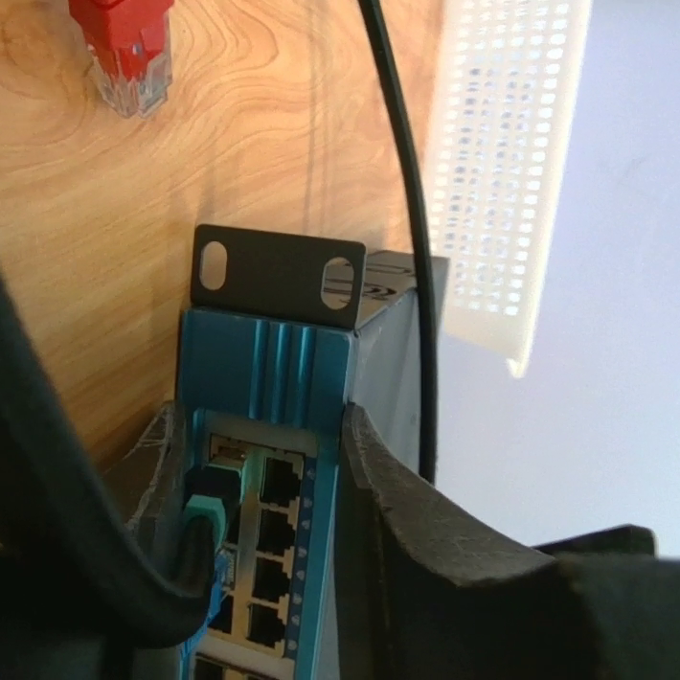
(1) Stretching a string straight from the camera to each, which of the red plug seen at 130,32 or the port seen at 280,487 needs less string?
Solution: the red plug
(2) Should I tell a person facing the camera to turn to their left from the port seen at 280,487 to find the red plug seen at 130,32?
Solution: no
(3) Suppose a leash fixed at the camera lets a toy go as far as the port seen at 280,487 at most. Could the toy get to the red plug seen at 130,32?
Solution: yes
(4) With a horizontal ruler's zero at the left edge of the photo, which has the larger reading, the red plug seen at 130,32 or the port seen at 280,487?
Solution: the port
